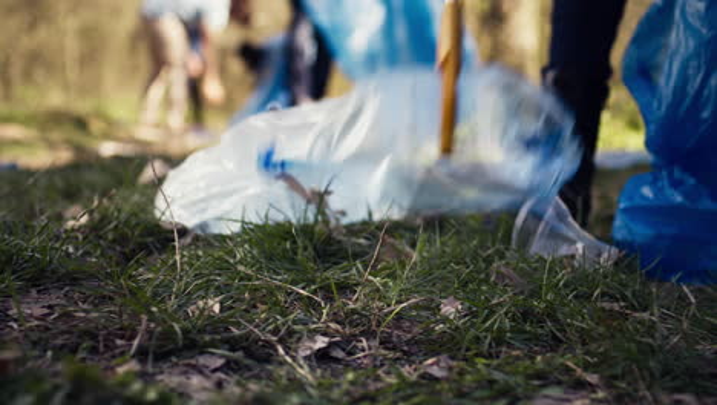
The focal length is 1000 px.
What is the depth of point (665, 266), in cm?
166.5
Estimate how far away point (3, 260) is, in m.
1.538
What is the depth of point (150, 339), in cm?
142.2
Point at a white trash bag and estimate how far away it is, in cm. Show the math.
Position in the image: (379, 157)
Edge pixels: (164, 187), (572, 126)
Apparent span = √((572 − 164)² + (187 − 126)²) = 413 px
True span ≈ 72.2 cm
Distance from the camera = focal length × true span / apparent span = 1000 × 72.2 / 413 = 174.8 cm
